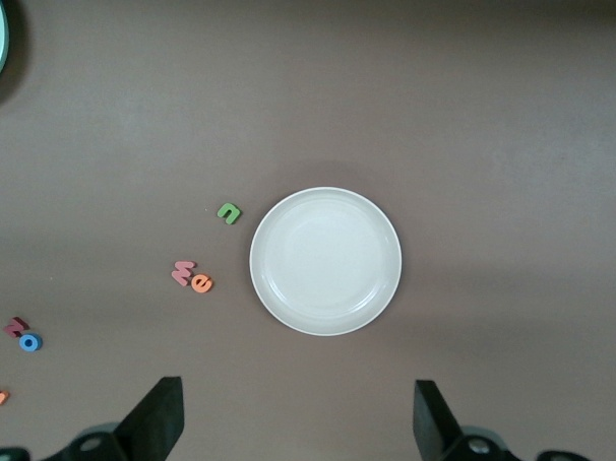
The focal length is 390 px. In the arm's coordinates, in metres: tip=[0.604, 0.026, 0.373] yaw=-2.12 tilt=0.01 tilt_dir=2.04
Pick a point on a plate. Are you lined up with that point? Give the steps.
Plate: pixel (326, 256)
Spot straight below the gripper: (318, 255)
Offset right in the picture: about 0.011 m
Offset up in the picture: about 0.000 m
Picture right, in the arm's axes = (cos(yaw), sin(yaw)) = (cos(-2.12), sin(-2.12)) = (-0.522, -0.853)
Picture up, in the arm's axes = (-sin(yaw), cos(yaw)) = (0.853, -0.522)
Move = offset right * picture right + offset up * picture up = 0.011 * (-0.522, -0.853) + 0.000 * (0.853, -0.522) = (-0.006, -0.009) m
New position = tip + move = (0.604, 0.026) + (-0.006, -0.009) = (0.598, 0.017) m
Distance to move = sqrt((-0.006)^2 + (-0.009)^2) = 0.011 m
Lined up (within 0.02 m)? 0.011 < 0.02, so yes
